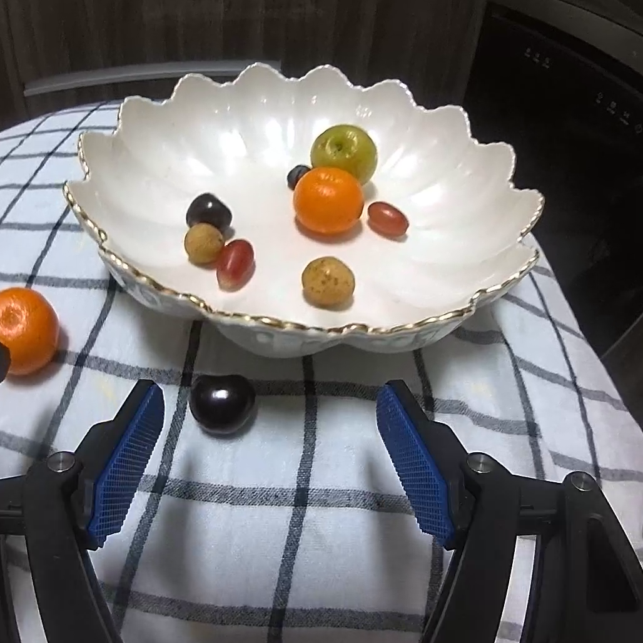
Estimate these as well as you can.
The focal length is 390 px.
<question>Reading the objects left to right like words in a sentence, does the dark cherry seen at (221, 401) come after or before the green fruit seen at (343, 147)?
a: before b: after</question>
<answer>a</answer>
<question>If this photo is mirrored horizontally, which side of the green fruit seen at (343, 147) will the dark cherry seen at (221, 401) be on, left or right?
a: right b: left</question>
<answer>a</answer>
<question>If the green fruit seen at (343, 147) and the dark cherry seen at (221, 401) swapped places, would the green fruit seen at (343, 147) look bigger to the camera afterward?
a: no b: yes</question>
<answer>b</answer>
